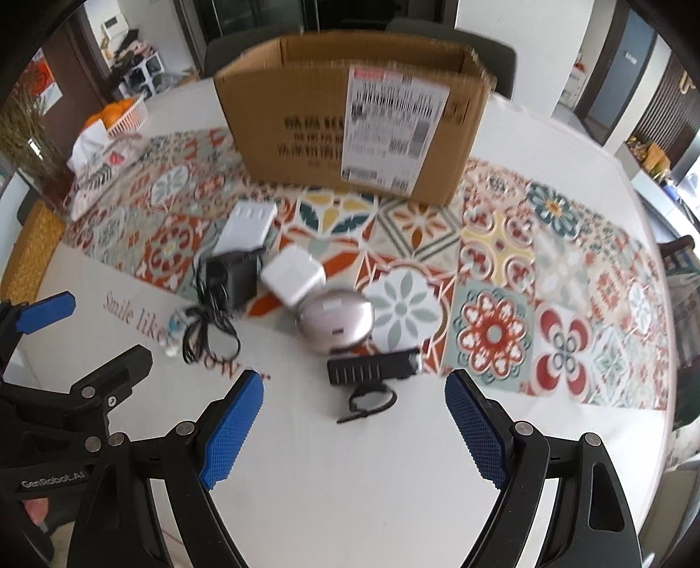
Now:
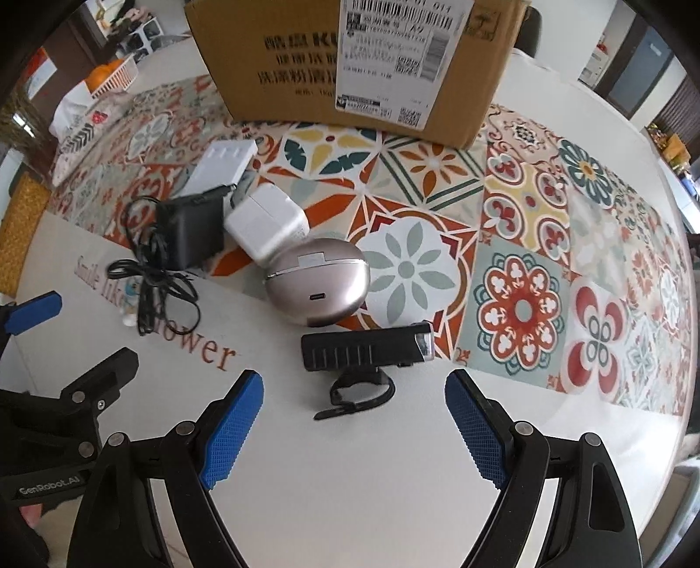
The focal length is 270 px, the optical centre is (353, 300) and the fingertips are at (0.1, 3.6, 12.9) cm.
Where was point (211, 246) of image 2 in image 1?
[248, 293]
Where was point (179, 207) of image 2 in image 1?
[229, 265]
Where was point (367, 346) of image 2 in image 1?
[375, 365]
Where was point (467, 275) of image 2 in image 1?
[448, 310]
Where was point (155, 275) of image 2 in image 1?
[203, 315]
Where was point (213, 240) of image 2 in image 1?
[250, 288]
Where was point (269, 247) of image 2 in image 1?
[298, 295]
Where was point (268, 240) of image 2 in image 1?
[297, 290]
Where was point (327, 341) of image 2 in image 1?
[347, 362]
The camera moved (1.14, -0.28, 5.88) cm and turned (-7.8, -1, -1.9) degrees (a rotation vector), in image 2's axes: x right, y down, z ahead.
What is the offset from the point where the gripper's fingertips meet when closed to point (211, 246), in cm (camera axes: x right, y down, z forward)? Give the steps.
In image 1: (248, 293)
Lens distortion: too large to triangulate
Depth ≈ 16.6 cm
Right of the camera ≈ -9.8 cm
Down from the camera ≈ -3.8 cm
From the fingertips = (right, down, depth) - fingertips = (-9.8, -3.8, 16.6) - (0.1, 3.6, 12.9) = (-9.9, -7.4, 3.7) cm
Would the fingertips close on that exact spot? no
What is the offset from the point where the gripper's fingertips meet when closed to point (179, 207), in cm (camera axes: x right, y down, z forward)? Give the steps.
In image 1: (229, 265)
Lens distortion: too large to triangulate
Depth ≈ 12.6 cm
Right of the camera ≈ -10.2 cm
Down from the camera ≈ -5.4 cm
From the fingertips = (right, down, depth) - fingertips = (-10.2, -5.4, 12.6) - (0.1, 3.6, 12.9) = (-10.3, -9.0, -0.3) cm
Would the fingertips close on that exact spot? no
